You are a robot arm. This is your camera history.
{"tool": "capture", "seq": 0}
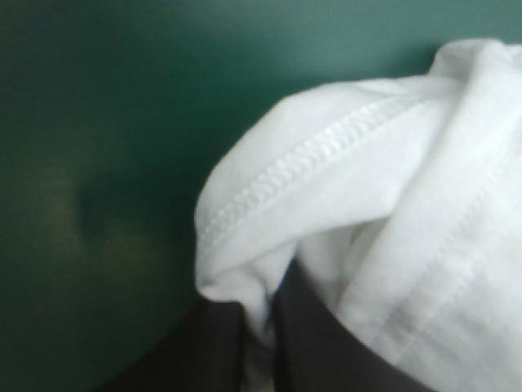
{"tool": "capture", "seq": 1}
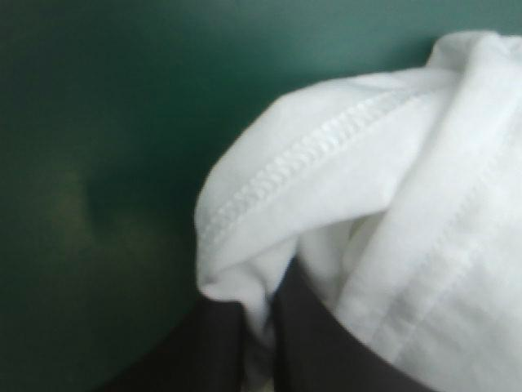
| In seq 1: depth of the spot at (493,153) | 8.7 centimetres. |
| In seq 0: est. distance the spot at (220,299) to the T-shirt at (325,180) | 3.5 centimetres. |
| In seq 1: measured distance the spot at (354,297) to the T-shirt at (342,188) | 2.8 centimetres. |
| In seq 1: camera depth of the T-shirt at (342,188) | 8.5 centimetres. |
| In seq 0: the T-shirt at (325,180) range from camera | 7.9 centimetres. |
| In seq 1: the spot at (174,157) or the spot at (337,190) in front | The spot at (337,190). |
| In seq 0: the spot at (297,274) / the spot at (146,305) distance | 4.8 centimetres. |
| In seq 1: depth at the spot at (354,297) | 9.4 centimetres. |
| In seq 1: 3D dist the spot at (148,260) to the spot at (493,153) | 9.1 centimetres. |
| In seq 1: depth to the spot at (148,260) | 11.5 centimetres. |
